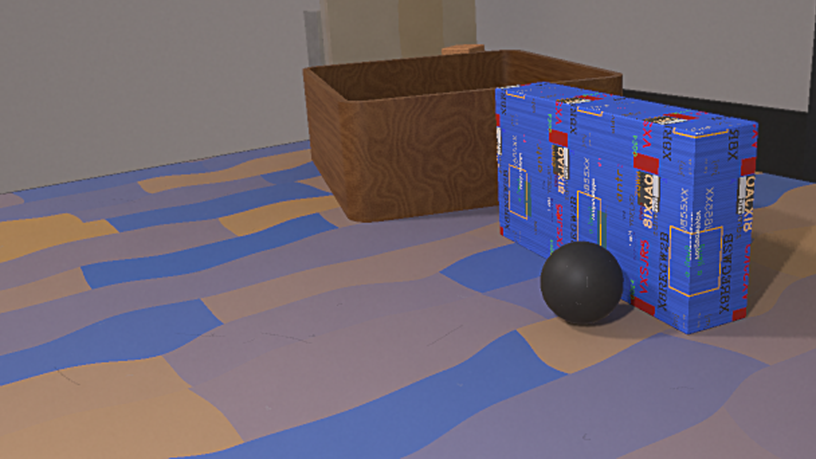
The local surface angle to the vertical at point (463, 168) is 0°.
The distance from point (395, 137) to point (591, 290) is 0.243 meters.
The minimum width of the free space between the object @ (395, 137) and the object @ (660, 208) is 0.061 meters.
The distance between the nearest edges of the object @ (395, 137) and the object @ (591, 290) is 0.195 meters.
